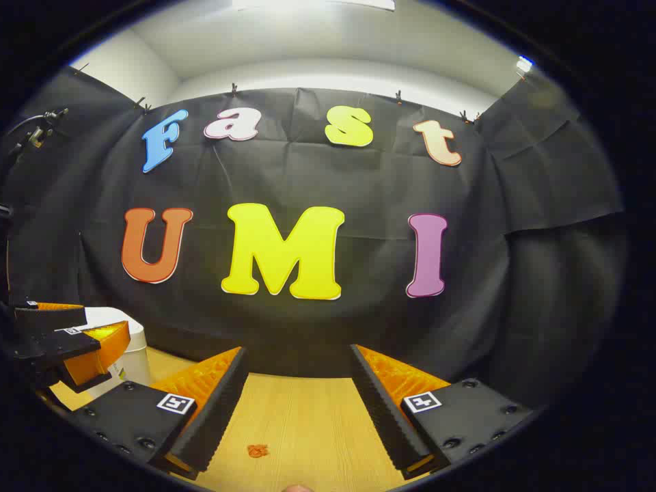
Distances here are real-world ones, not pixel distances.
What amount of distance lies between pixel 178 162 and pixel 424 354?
128.4 centimetres

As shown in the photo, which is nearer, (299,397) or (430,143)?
(299,397)

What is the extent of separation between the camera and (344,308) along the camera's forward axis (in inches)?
27.46

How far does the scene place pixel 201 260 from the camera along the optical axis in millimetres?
644

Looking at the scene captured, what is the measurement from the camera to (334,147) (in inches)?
29.24

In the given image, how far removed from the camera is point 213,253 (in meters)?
0.657

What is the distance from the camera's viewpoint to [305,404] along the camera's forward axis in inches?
19.45

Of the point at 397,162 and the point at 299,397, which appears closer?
the point at 299,397

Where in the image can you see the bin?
(134, 359)

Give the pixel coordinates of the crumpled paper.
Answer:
(256, 450)

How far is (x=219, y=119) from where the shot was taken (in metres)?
0.701

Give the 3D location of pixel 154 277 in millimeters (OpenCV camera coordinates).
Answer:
(-617, 127, 605)

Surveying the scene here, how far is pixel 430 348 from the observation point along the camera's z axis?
28.71 inches

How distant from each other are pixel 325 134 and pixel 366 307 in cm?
72.1

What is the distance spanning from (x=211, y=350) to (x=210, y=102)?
3.888 ft

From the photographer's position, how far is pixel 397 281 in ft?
2.387

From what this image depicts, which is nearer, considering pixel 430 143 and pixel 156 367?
pixel 156 367

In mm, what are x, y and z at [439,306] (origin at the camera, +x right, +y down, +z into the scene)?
(430, 253, 740)

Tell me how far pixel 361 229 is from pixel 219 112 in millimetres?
817
